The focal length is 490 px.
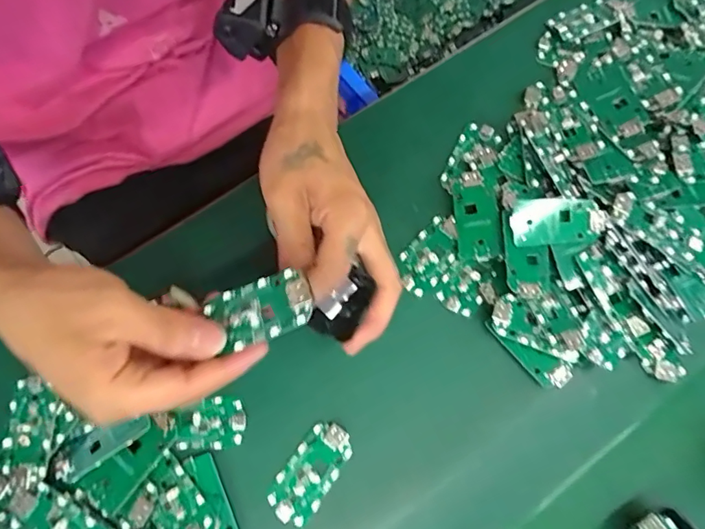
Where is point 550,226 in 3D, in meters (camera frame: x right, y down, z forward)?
(0.137, -0.026, 0.346)

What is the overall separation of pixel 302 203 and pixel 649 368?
26.4cm

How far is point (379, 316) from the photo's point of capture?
29.5 cm

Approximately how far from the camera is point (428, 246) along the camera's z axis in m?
0.36

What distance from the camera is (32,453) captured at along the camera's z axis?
293mm

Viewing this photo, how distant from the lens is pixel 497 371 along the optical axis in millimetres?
348

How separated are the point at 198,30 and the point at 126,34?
2.29 inches

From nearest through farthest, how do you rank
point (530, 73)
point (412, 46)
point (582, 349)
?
point (582, 349), point (530, 73), point (412, 46)

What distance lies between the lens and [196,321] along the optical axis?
251 millimetres

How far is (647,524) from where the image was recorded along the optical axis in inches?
12.57

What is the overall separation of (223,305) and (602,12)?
38.7cm

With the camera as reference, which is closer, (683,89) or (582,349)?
(582,349)

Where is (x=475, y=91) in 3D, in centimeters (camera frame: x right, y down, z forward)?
(9.8, -13.8, 39.6)

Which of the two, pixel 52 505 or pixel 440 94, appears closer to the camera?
pixel 52 505

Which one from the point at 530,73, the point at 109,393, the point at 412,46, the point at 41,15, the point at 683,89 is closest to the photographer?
the point at 109,393

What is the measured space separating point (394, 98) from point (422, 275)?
0.14m

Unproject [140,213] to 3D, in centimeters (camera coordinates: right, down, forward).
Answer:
(-19.2, -4.6, 43.5)

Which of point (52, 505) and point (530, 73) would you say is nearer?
point (52, 505)

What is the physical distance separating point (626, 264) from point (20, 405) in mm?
410

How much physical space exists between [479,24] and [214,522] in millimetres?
807

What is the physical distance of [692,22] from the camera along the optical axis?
0.41m

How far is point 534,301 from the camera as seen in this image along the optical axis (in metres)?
0.34

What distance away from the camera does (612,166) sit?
36.3 cm
